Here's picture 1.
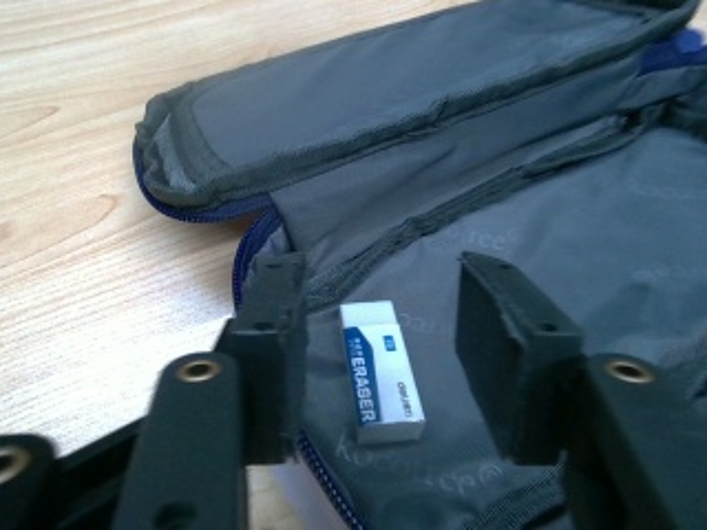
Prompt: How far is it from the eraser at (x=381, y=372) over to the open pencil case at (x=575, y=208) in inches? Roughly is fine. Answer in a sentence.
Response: The estimated distance from the open pencil case at (x=575, y=208) to the eraser at (x=381, y=372) is 4 inches.

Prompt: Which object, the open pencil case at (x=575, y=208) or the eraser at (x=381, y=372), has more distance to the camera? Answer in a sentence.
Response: Ranking the open pencil case at (x=575, y=208) and the eraser at (x=381, y=372) by depth, the farther comes out as the open pencil case.

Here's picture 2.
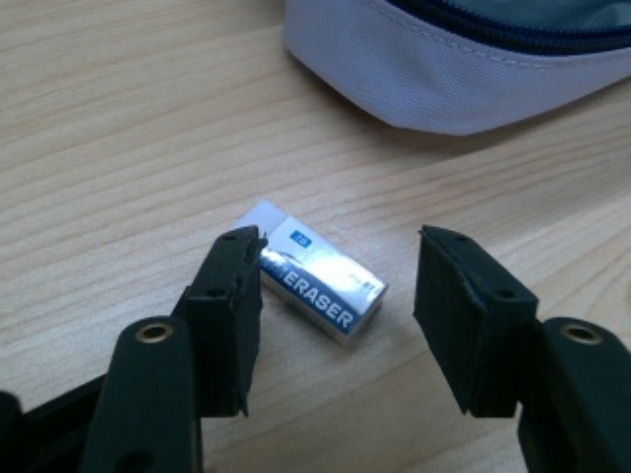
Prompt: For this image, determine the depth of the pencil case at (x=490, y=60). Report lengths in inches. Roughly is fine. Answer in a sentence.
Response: The camera is separated from the pencil case at (x=490, y=60) by 4 inches.

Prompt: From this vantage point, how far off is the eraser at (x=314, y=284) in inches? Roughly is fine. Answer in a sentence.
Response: The distance from the camera to the eraser at (x=314, y=284) is 4 inches.

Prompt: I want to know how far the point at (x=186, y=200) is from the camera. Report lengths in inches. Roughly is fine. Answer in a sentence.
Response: From the look of it, the point at (x=186, y=200) is 5 inches from the camera.

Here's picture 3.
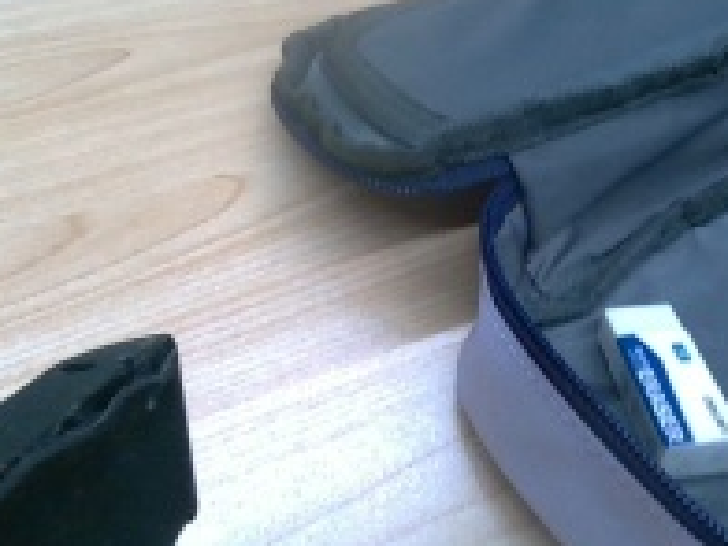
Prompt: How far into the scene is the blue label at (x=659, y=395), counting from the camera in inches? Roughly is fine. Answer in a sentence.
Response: The scene depth at the blue label at (x=659, y=395) is 6 inches.

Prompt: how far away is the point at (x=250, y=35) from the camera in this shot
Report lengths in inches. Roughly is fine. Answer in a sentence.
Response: Looking through the camera, the point at (x=250, y=35) is about 11 inches away.

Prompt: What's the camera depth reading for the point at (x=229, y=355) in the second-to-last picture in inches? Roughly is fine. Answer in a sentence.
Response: Looking through the camera, the point at (x=229, y=355) in the second-to-last picture is about 3 inches away.

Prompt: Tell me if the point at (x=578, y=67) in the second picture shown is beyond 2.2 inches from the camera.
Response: yep

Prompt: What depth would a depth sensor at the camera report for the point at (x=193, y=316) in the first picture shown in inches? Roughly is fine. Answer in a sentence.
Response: In camera coordinates, the point at (x=193, y=316) in the first picture shown has a depth of 7 inches.

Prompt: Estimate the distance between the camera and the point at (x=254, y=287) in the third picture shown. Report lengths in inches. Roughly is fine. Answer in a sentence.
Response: The distance between the camera and the point at (x=254, y=287) in the third picture shown comes out to 8 inches.

